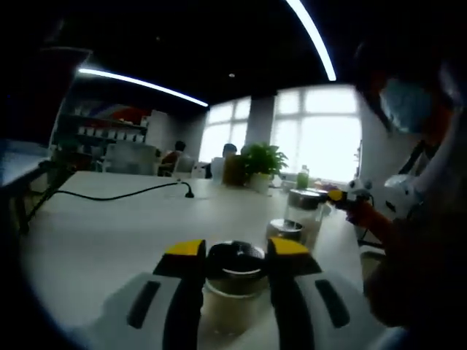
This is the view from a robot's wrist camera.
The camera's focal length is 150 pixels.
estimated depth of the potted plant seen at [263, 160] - 109.7 cm
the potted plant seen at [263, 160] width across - 31.4 cm
